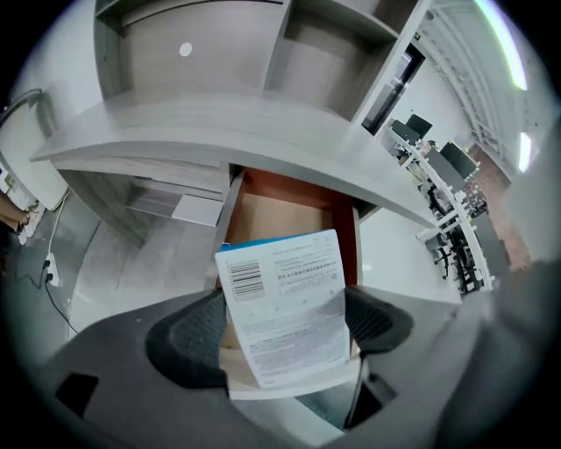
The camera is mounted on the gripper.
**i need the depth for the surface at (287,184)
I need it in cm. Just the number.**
19.8

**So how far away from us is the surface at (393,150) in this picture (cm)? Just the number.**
213.4

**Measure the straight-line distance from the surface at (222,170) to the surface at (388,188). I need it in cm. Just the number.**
18.5

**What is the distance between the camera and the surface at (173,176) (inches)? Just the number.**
5.7

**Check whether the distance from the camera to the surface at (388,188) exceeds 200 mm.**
Nope

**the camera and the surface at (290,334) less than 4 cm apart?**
Nope

